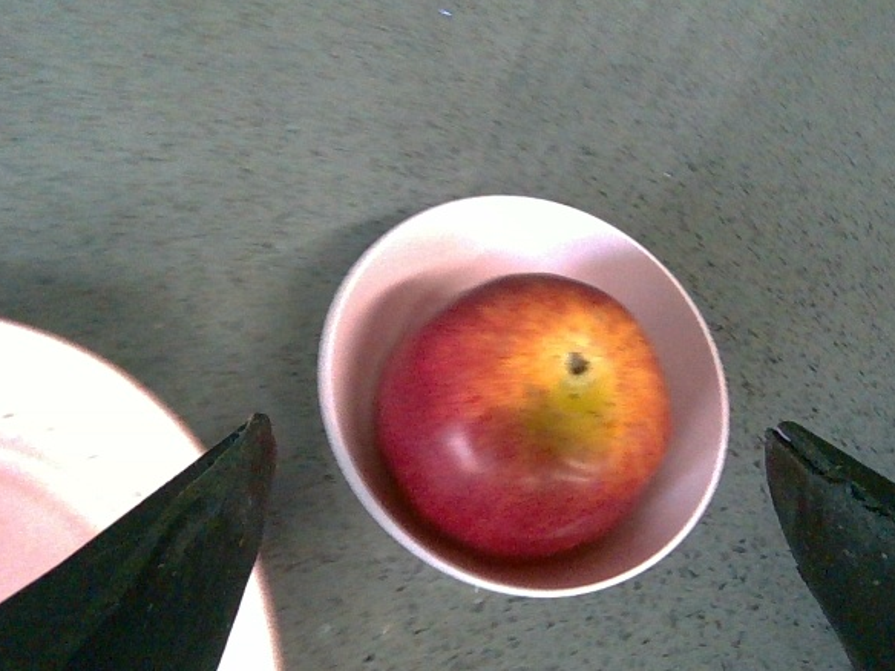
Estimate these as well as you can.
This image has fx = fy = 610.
The camera sees the bowl at (391, 296) at a depth of 18.7 centimetres.
In the pointing direction, the distance still to close between the jaws and the plate at (16, 432) is 5.5 centimetres.
The approach depth from the fingertips to the apple at (521, 412) is about 3.1 centimetres.
